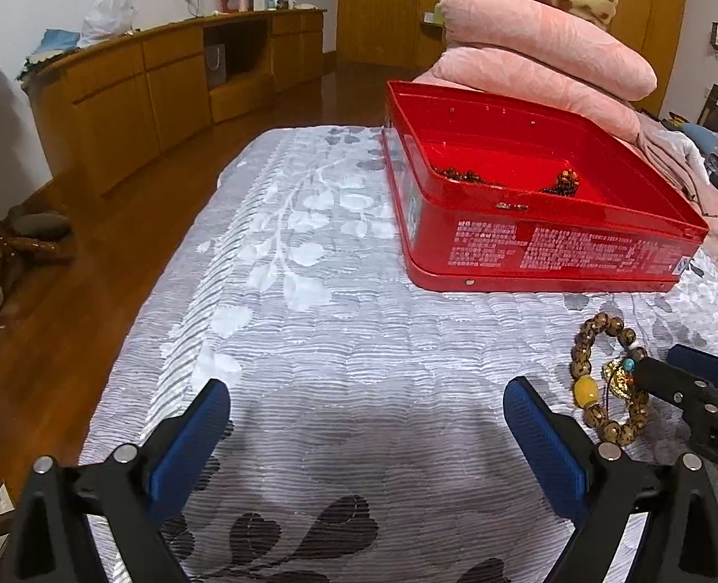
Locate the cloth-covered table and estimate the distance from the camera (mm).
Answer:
[310,293], 182 mm

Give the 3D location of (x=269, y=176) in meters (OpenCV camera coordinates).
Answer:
(-0.075, -0.095, 0.265)

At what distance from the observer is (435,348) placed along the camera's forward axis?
16.2 cm

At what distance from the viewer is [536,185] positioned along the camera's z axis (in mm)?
297

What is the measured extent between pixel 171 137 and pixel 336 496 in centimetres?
165.3

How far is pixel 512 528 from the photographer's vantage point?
10.0 cm

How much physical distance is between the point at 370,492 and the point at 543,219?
5.79 inches

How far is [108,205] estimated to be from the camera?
110.3 centimetres

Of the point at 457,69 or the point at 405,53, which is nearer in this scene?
the point at 457,69

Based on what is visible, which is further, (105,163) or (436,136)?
(105,163)

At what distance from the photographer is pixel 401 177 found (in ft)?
0.699

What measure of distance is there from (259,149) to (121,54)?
122.9cm

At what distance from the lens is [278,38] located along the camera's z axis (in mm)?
1664

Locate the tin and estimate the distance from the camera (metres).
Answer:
[560, 249], 0.165 metres

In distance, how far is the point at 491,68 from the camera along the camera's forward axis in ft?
2.291

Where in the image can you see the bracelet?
[602, 323]

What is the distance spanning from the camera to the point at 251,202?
0.238 meters

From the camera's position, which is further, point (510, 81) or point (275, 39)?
point (275, 39)

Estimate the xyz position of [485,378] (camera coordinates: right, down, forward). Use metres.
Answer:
(0.060, 0.042, 0.151)

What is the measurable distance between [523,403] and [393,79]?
10.132 ft
